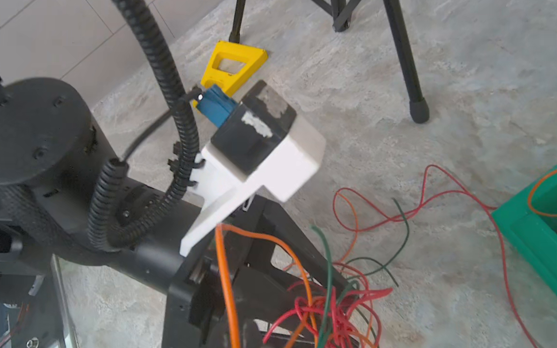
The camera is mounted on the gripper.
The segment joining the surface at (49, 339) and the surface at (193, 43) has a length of 48.7 cm.
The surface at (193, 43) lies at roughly 58.3 cm from the camera.
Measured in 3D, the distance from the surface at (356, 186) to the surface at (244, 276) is 23.0 cm.
